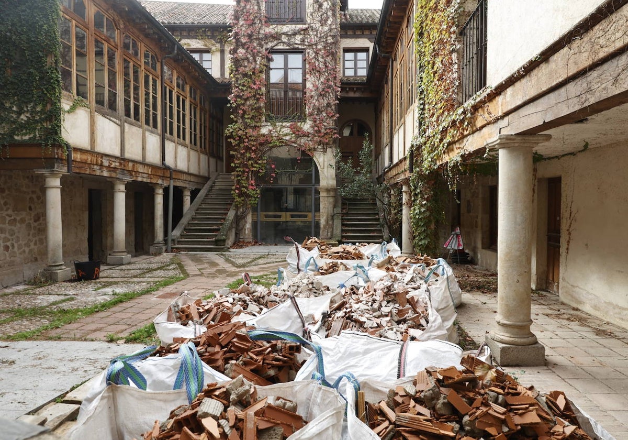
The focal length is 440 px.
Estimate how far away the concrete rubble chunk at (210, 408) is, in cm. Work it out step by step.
Opposite edges: (197, 408), (224, 408)
True span: about 11.4 cm
Apparent span = 224 - 197 = 27 px
Depth = focal length * true span / apparent span = 440 * 11.4 / 27 = 185.8 cm
